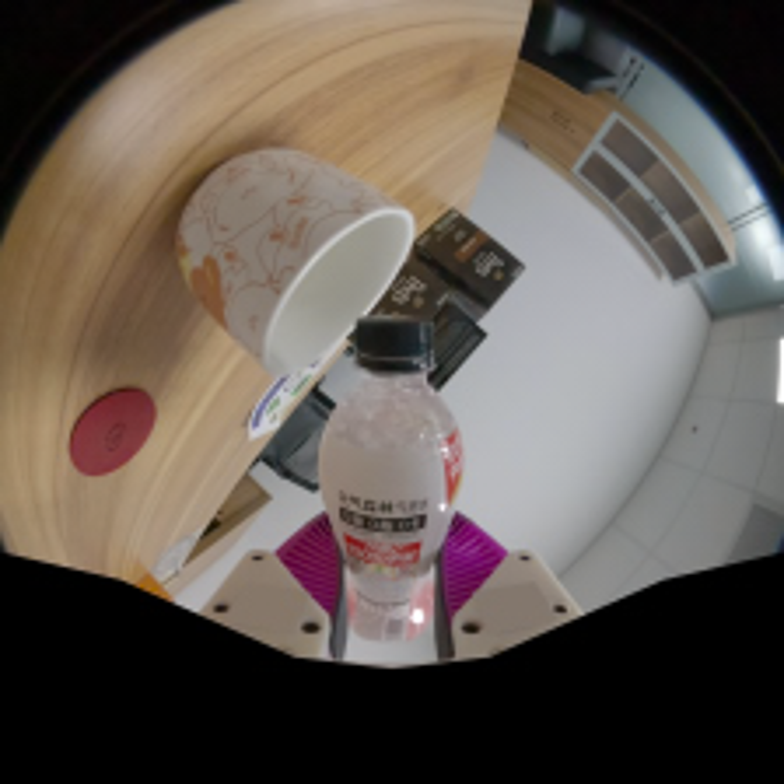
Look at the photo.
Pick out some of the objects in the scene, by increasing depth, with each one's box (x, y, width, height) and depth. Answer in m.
- white patterned paper cup: [178, 150, 238, 224], 0.081 m
- black box: [427, 298, 59, 90], 0.401 m
- black box: [413, 210, 112, 102], 0.406 m

